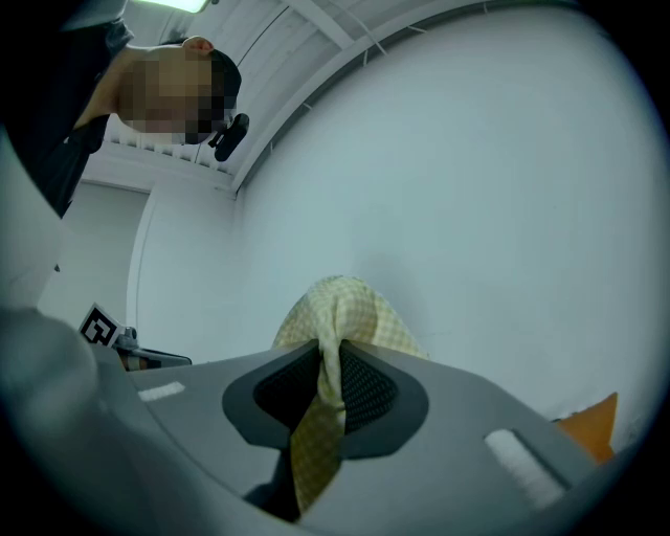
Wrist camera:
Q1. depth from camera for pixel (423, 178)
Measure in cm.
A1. 45.3

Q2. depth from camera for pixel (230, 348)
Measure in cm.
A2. 123.7

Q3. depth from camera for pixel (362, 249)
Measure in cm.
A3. 58.8

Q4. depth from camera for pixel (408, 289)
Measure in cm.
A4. 46.2

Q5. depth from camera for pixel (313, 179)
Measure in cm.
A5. 83.9

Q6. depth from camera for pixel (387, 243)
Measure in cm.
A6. 52.4

